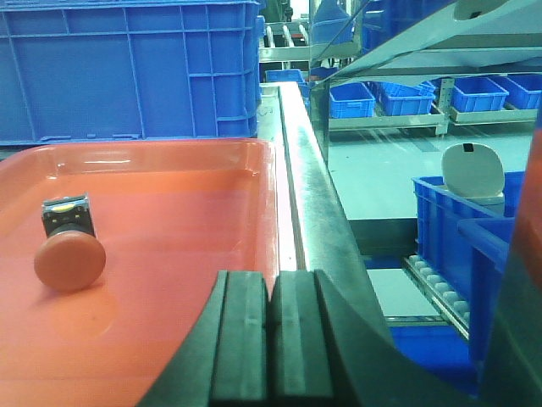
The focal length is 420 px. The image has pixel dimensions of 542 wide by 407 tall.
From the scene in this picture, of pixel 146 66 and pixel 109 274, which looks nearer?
pixel 109 274

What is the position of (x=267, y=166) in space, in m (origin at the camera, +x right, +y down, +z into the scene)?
(-0.003, -0.022, 0.393)

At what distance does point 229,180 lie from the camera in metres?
0.42

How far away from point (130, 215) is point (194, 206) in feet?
0.18

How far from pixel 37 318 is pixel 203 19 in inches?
13.58

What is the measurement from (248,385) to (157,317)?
185 mm

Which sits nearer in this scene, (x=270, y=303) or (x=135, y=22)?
(x=270, y=303)

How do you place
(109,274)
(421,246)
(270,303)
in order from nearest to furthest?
(270,303) < (109,274) < (421,246)

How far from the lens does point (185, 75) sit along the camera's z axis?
49.4 centimetres

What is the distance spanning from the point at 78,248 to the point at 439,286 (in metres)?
0.61

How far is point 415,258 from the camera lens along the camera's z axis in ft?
2.66

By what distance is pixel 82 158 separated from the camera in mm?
454

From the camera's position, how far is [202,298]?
0.856 feet

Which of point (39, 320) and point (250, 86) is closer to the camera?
point (39, 320)

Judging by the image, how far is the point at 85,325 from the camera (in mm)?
236

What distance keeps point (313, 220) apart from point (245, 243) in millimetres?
55

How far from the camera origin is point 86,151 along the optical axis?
452 millimetres

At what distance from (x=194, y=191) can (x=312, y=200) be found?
0.372ft

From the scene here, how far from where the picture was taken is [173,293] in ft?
0.85

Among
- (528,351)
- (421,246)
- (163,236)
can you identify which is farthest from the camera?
(421,246)

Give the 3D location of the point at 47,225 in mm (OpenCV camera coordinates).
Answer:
(-153, 24, 291)

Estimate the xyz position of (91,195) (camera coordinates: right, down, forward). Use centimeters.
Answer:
(-16.9, 0.5, 40.0)

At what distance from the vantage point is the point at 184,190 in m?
0.39
